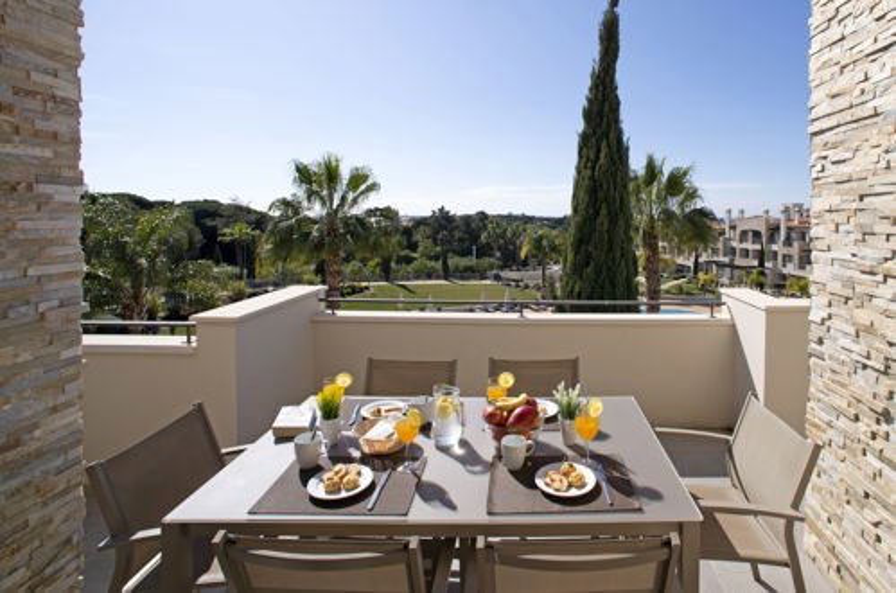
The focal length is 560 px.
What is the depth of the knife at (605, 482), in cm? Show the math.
Opposite edges: (598, 463), (610, 506)
True size across the view ≈ 14.8 cm
Size in pixels = √((610 - 598)² + (506 - 463)²) = 45 px
Depth = focal length × true size / size in pixels = 560 × 14.8 / 45 = 184.2 cm
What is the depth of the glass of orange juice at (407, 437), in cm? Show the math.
Opposite edges: (414, 408), (403, 469)
True size across the view ≈ 21.5 cm
Size in pixels = √((414 - 403)² + (469 - 408)²) = 62 px
Depth = focal length × true size / size in pixels = 560 × 21.5 / 62 = 194.2 cm
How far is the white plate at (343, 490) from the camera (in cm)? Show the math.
Opposite edges: (306, 492), (373, 472)
True size across the view ≈ 22.7 cm
Size in pixels = √((373 - 306)² + (492 - 472)²) = 70 px
Depth = focal length × true size / size in pixels = 560 × 22.7 / 70 = 181.6 cm
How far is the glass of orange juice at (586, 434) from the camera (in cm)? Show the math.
Opposite edges: (596, 398), (585, 462)
True size across the view ≈ 22.9 cm
Size in pixels = √((596 - 585)² + (462 - 398)²) = 65 px
Depth = focal length × true size / size in pixels = 560 × 22.9 / 65 = 197.3 cm
